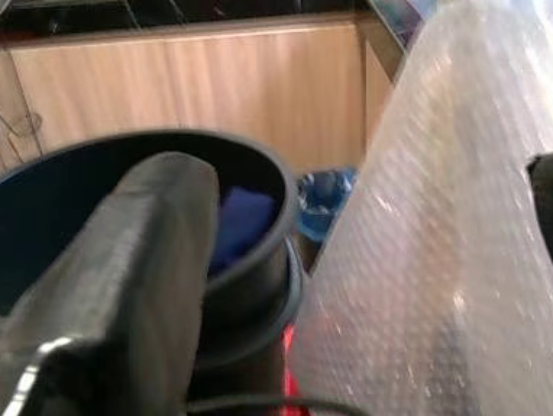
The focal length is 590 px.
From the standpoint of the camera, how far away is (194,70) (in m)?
1.14

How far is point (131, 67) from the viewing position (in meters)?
1.15

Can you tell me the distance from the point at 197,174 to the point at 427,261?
22.9cm

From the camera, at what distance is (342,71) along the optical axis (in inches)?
43.94

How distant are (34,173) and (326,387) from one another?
0.34m

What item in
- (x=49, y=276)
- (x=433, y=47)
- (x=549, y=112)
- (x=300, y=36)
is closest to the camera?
(x=49, y=276)

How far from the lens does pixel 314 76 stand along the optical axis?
1124mm

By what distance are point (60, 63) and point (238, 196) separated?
835 millimetres

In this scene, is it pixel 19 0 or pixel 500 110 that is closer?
pixel 500 110

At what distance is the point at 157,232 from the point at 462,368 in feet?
0.79

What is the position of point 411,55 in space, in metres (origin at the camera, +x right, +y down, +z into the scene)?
(0.072, -0.082, 0.304)

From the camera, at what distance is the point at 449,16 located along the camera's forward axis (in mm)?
254

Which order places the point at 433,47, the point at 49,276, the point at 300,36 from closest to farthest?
the point at 49,276, the point at 433,47, the point at 300,36

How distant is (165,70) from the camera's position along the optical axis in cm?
114.3

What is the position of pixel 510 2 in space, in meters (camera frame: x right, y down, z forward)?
(0.086, -0.076, 0.205)

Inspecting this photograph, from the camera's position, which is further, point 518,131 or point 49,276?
point 518,131

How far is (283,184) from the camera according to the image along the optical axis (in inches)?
17.88

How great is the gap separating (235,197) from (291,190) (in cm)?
5.5

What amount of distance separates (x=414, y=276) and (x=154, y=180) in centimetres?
24.7

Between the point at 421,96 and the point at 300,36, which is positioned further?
the point at 300,36

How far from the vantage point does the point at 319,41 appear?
1.09m

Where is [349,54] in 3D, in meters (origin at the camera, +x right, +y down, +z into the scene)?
(0.138, -0.298, 1.097)

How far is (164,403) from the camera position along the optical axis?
7.1cm
